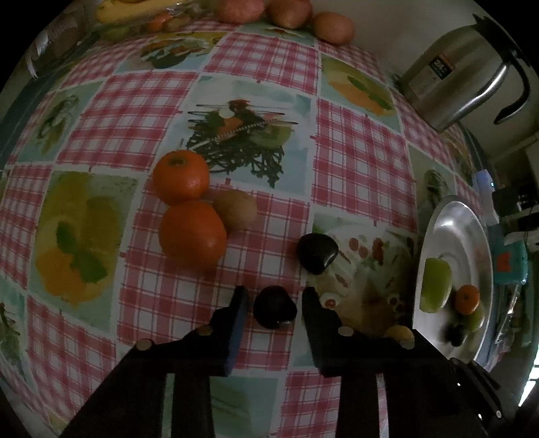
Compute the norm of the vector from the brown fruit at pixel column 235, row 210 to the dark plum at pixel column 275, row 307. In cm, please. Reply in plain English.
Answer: A string stretched from the brown fruit to the dark plum would measure 6.0 cm.
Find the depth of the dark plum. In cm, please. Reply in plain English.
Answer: The camera sees the dark plum at a depth of 11.4 cm.
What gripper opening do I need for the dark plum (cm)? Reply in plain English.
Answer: The estimated width of the dark plum is 2.5 cm.
